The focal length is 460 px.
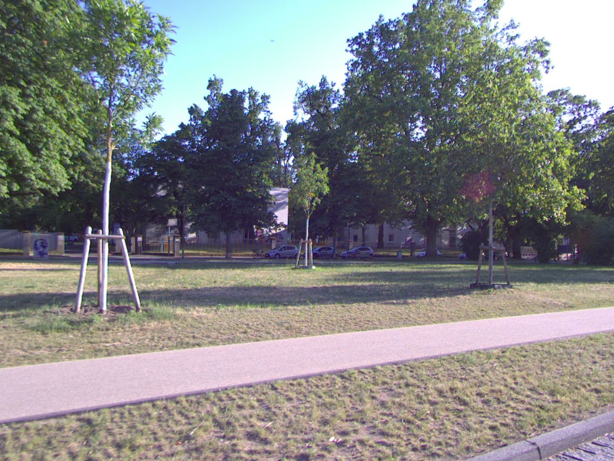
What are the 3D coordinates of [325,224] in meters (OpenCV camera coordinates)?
(1.55, -0.43, 39.24)

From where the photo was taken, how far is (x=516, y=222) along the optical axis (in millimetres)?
43085

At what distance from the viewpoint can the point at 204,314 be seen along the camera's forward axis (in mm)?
7493

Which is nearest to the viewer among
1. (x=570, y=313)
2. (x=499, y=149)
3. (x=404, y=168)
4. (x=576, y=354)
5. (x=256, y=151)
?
(x=576, y=354)

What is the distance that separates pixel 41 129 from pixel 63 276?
7155 millimetres

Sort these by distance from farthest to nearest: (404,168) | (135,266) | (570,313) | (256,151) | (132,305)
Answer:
(404,168) → (256,151) → (135,266) → (570,313) → (132,305)

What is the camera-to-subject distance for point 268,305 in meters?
8.80

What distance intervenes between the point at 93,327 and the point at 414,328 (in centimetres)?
486

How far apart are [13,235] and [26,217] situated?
26831 millimetres

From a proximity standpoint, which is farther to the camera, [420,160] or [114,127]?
[420,160]

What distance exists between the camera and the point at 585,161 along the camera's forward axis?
18.7 m

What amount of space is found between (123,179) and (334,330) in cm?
5310

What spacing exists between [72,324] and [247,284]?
7.10 metres

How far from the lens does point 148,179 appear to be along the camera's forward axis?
53.6m

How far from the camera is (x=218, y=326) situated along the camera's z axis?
22.5 ft

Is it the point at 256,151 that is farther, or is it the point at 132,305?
the point at 256,151

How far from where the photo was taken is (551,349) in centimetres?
657

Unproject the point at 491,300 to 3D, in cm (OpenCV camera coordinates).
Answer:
(426, 157, 1086)

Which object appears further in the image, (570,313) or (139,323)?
(570,313)

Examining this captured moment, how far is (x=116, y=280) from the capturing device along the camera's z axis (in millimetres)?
13868

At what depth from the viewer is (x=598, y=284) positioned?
15503 mm

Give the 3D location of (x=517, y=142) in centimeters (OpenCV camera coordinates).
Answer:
(553, -222, 1258)

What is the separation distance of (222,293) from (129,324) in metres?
4.79
